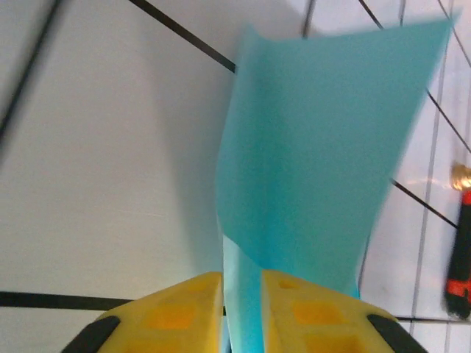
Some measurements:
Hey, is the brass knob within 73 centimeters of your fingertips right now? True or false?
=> True.
